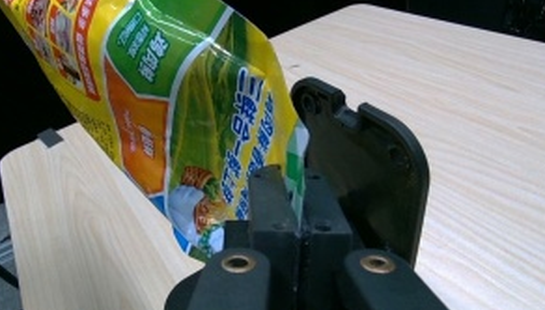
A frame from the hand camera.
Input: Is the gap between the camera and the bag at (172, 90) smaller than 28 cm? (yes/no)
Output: yes
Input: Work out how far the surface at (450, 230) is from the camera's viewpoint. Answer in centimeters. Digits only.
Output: 29.7
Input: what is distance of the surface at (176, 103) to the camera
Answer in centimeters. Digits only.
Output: 13.5
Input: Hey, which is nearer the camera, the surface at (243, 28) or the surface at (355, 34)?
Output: surface at (243, 28)
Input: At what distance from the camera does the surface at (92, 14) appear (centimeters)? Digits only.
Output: 13.1
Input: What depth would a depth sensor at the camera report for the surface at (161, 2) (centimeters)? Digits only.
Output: 12.2
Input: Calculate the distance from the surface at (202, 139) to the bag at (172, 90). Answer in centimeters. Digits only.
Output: 2.2
